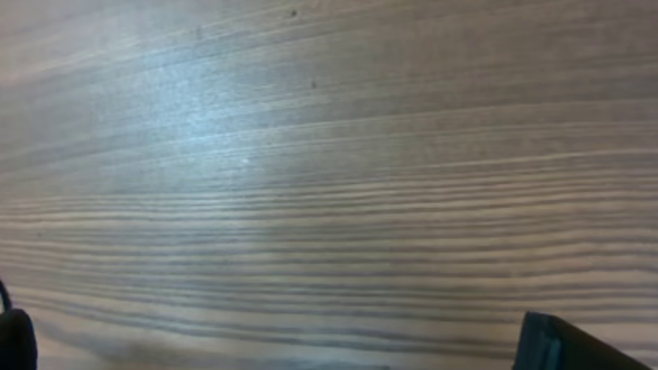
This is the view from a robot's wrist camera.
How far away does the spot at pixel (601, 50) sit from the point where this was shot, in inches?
12.4 in.

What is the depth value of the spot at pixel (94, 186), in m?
0.443 m.

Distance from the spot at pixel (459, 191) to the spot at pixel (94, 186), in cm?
31.4 cm.

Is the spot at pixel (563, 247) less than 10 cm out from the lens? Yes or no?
No.

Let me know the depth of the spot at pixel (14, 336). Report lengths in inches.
3.3 in.

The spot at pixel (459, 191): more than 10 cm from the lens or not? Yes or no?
Yes.

